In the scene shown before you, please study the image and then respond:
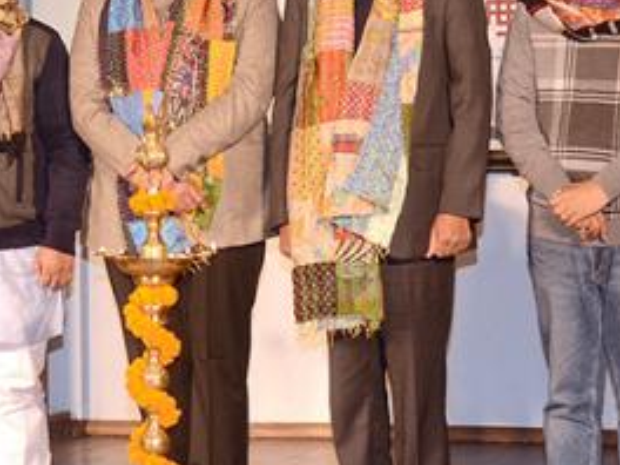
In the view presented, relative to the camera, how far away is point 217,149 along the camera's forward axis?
5429mm

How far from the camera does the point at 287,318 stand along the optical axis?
313 inches

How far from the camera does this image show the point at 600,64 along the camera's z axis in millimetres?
5352

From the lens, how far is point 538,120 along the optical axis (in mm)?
5414

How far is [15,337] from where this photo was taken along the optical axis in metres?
5.64

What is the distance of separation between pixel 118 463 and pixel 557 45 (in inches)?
97.7

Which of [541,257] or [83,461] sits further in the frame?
[83,461]

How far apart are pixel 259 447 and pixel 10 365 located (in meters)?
2.15

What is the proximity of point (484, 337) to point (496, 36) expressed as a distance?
1.00m

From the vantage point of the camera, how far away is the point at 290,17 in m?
5.47

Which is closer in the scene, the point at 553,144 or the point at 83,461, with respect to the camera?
the point at 553,144

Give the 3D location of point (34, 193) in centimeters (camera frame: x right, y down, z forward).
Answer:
(-66, -9, 565)

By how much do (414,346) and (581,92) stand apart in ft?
2.28

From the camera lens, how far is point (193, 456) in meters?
5.52

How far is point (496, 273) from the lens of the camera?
780cm

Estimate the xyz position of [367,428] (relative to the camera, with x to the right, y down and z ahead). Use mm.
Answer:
(130, 443, 5345)

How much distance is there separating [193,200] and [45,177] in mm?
455

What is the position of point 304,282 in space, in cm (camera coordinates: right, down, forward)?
(-1, 11, 531)

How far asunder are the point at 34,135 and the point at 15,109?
0.08 metres

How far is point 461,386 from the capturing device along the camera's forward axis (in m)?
7.87
